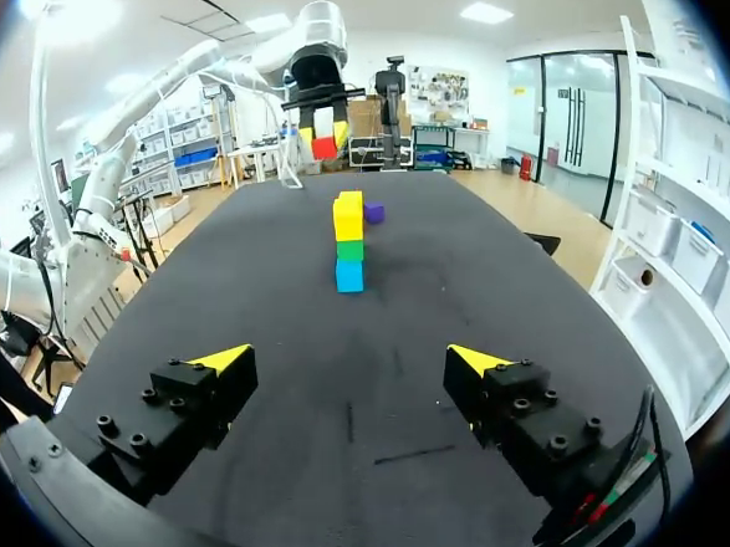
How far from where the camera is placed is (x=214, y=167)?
146.48 inches

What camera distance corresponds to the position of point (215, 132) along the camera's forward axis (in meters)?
3.404

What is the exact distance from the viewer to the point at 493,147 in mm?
4268

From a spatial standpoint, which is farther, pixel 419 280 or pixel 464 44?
pixel 464 44

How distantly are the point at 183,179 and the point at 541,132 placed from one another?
20.937 feet

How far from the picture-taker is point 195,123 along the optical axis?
325.2 cm

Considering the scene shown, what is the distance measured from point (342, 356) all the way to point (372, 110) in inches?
160.44

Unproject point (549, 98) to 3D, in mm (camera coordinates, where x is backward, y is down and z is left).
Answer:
(-2788, -2796, -3074)

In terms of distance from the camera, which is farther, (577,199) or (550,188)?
(550,188)

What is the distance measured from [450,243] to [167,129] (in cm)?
521.2

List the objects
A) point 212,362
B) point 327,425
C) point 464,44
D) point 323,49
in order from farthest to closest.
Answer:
point 464,44 > point 323,49 > point 327,425 > point 212,362

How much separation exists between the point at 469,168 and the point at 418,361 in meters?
4.735

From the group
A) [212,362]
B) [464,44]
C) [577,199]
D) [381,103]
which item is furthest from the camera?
[464,44]

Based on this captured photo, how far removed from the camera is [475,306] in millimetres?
283

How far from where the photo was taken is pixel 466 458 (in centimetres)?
14.5

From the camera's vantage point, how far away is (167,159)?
3481 millimetres

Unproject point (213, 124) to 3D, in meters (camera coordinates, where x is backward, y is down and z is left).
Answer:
(-3.328, -2.443, 2.534)

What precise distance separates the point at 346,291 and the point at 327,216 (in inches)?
9.43

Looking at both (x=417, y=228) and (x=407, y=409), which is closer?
(x=407, y=409)

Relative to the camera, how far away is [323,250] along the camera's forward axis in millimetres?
398

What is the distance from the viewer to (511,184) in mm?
3420

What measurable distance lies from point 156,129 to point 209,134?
1272 mm

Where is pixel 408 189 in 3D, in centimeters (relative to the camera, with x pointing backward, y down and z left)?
(-65.1, -21.6, -11.3)
